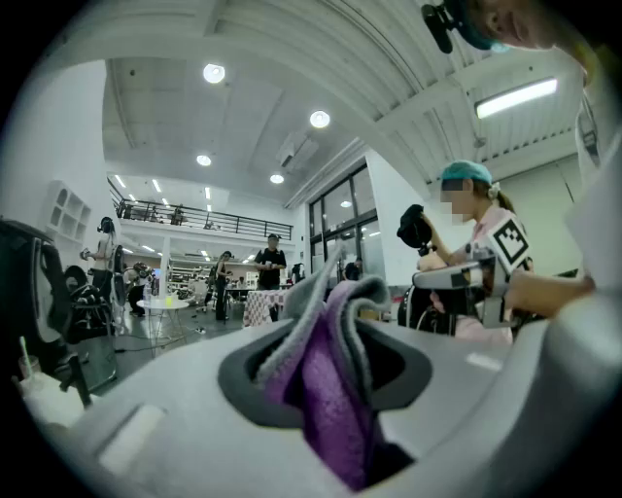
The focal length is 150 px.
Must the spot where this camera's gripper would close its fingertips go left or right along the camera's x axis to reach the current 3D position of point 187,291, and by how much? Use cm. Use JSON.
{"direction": "left", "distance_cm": 436.1}

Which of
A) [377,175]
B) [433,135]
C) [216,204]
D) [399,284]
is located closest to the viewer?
[433,135]

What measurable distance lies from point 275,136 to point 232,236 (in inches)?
162.97

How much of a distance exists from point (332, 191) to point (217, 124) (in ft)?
16.22

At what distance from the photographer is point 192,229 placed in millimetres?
4539

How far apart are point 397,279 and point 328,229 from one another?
328.8 cm

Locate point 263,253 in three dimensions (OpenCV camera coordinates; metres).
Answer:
(-1.038, 0.118, 2.750)

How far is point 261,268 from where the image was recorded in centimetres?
259.3

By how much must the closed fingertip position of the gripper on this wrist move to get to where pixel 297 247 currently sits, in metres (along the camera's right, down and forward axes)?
(-0.895, -0.043, 6.533)

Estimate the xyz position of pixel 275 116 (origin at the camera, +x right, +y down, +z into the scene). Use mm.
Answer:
(-1343, -4212, 3691)

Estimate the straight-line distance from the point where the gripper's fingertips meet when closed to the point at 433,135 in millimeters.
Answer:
2559

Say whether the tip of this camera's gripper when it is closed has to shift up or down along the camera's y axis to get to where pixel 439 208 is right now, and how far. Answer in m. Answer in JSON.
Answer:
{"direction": "up", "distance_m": 0.816}

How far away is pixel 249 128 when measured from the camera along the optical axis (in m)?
3.99

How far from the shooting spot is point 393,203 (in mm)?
3215

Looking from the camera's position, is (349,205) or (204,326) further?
(349,205)

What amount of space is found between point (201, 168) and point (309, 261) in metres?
6.28

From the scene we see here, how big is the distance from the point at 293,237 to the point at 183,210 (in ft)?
16.92

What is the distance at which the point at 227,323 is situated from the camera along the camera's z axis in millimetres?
2547

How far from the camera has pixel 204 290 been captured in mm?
3689

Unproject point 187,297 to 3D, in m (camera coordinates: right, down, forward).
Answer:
(-4.287, 1.644, 3.764)

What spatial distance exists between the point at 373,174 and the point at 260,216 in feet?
16.93

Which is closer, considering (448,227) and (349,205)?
(448,227)

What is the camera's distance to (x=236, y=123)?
144.76 inches

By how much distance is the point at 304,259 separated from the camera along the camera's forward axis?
20.192 feet

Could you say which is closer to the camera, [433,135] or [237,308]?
[433,135]

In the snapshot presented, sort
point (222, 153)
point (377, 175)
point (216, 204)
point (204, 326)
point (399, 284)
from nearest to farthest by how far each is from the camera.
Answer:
point (204, 326)
point (399, 284)
point (377, 175)
point (222, 153)
point (216, 204)

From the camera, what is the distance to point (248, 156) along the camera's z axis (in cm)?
511.9
